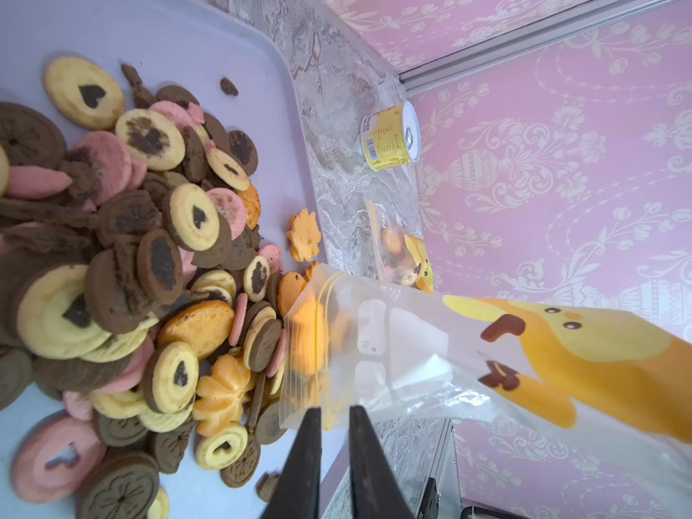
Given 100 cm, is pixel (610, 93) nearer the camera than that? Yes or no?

yes

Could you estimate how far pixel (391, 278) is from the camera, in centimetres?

~42.7 cm

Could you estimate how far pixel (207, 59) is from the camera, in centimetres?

~19.3 cm

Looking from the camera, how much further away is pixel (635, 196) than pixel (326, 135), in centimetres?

~20.2 cm

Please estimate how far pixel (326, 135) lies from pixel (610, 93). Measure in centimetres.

~53.4 cm

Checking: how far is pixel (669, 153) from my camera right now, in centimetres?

~50.0 cm

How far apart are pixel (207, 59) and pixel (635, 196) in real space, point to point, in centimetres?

~69.3 cm

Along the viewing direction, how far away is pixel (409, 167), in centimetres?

~59.0 cm

